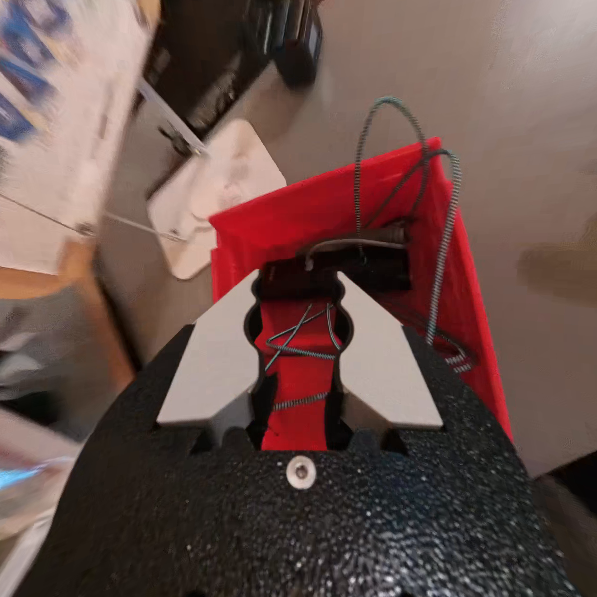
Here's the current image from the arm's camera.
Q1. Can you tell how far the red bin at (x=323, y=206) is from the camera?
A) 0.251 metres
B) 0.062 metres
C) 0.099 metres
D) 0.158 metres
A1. A)

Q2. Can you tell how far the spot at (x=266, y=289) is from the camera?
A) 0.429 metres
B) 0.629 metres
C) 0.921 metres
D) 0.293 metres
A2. D)

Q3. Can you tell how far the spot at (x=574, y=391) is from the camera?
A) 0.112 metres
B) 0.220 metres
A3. B)

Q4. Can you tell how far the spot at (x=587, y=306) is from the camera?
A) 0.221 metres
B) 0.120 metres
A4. A)

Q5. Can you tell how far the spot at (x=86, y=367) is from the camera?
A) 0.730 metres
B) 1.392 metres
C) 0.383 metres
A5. C)

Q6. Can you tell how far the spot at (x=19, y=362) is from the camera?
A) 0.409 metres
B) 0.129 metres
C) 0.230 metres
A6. A)

